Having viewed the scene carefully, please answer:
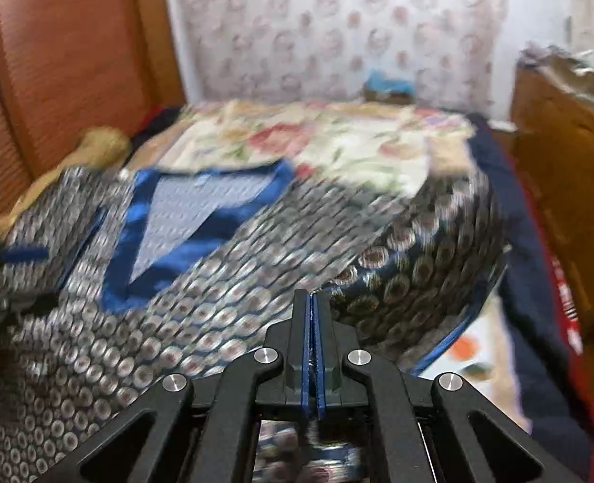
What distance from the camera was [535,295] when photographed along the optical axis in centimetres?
45.3

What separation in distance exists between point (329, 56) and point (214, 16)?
0.908 meters

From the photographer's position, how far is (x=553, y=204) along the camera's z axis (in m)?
1.074

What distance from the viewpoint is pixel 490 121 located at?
5.186ft

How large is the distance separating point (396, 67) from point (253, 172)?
5.745ft

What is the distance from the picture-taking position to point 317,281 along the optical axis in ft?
0.775

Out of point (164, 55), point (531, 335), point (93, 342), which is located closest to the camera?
point (93, 342)

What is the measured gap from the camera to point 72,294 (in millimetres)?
256

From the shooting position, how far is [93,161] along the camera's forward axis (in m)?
0.382

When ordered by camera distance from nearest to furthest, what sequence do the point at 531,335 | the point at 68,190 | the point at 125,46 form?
the point at 68,190 → the point at 531,335 → the point at 125,46

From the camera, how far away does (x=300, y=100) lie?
194.4cm

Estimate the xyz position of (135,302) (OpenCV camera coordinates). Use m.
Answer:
(-0.149, 0.058, 0.240)

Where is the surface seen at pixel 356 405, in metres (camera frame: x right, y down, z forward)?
(0.014, 0.040, 0.063)

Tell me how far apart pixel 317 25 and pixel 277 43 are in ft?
0.991

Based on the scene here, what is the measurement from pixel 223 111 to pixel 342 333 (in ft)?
4.683

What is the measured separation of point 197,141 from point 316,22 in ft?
3.995

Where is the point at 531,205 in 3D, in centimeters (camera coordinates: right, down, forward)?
(67.7, -9.2, 65.1)

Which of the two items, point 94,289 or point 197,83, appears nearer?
point 94,289

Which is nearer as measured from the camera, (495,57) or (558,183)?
(558,183)

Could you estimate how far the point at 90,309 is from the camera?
0.238 m

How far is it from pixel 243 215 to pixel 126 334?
16.5 centimetres

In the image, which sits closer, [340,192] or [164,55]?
[340,192]

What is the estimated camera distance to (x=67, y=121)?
787 millimetres
